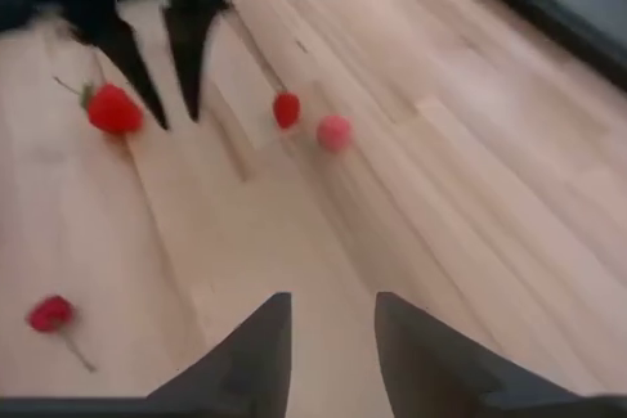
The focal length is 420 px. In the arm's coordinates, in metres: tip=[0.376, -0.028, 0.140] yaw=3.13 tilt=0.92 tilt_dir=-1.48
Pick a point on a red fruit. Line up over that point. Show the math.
Red fruit: at (286, 102)
Where the gripper would land: (349, 403)
Gap right in the picture ≈ -0.038 m
Gap up in the picture ≈ 0.225 m
Picture right, in the arm's axes = (cos(yaw), sin(yaw)) = (cos(3.13), sin(3.13)) = (-1.000, 0.012)
Picture up, in the arm's axes = (-sin(yaw), cos(yaw)) = (-0.012, -1.000)
Move = gap right · picture right + gap up · picture up = -0.038 · (-1.000, 0.012) + 0.225 · (-0.012, -1.000) = (0.035, -0.225) m
New position = tip + move = (0.376, -0.028) + (0.035, -0.225) = (0.411, -0.253) m
Distance to move = √(0.035² + (-0.225)²) = 0.228 m
Lined up before the move (within 0.02 m)? 0.228 ≥ 0.02, so no
